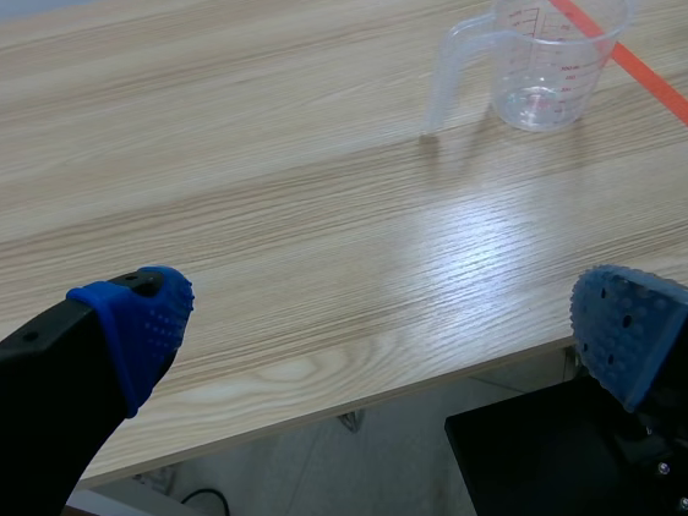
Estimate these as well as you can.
How much distance lies between pixel (81, 89) and pixel (76, 18), point to point? In centimetres, please.
=> 16.2
Please verify whether the lens is less than 96 cm from pixel (159, 160).
=> Yes.
farther from camera: pixel (332, 410) or pixel (373, 115)?
=> pixel (373, 115)
How far away from the viewer does pixel (81, 89) sit? In centimetres, please.
=> 48.9
What is the distance between pixel (159, 160) and pixel (373, 115), measured point to point? In centimetres, please.
=> 18.8
Tell me the distance between the camera and pixel (580, 247). In centimetres, please.
=> 31.8
For this image, determine the depth of pixel (76, 18). In centimetres, please.
=> 58.4
